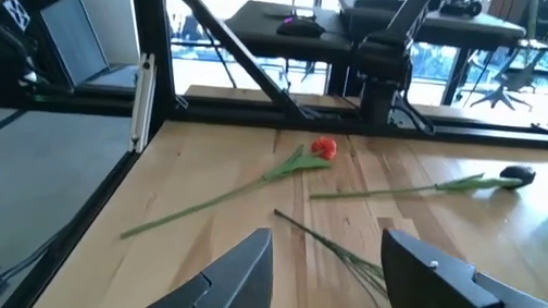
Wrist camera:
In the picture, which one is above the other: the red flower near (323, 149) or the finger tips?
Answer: the red flower near (323, 149)
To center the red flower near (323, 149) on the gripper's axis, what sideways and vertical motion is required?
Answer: 2.1 centimeters right / 7.9 centimeters down
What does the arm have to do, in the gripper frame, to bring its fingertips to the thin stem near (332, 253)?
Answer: 2.2 centimeters right / 14.3 centimeters down / 22.5 centimeters forward
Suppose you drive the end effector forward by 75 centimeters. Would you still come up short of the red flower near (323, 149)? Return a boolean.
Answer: false
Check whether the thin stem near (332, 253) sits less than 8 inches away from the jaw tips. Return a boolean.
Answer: false
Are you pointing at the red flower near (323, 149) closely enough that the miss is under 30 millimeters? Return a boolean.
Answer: false
